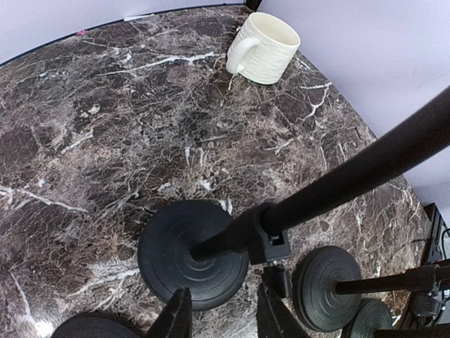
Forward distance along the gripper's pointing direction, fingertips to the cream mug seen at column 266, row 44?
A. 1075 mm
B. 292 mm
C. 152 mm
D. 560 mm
B
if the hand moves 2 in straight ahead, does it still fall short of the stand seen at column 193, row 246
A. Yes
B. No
A
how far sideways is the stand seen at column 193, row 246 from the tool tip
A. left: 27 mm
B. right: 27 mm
A
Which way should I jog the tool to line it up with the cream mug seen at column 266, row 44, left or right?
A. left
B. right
B
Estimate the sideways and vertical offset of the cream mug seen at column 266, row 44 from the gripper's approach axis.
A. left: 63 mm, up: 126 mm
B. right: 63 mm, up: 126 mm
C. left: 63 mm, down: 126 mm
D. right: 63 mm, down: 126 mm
B
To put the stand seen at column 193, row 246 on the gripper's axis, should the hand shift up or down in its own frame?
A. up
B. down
B
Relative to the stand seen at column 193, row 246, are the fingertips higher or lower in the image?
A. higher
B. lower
B
